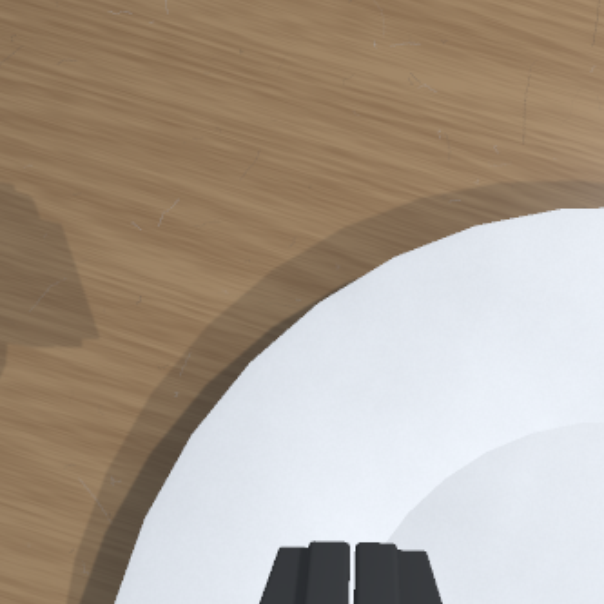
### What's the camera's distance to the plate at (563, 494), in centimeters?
19.5cm from the camera.

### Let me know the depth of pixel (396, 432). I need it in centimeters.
Approximately 19.3cm.

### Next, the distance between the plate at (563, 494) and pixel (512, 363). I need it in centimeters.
3.7cm or so.

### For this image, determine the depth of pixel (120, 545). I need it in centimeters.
About 19.8cm from the camera.

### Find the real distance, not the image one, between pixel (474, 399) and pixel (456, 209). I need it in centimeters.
Roughly 5.4cm in a straight line.

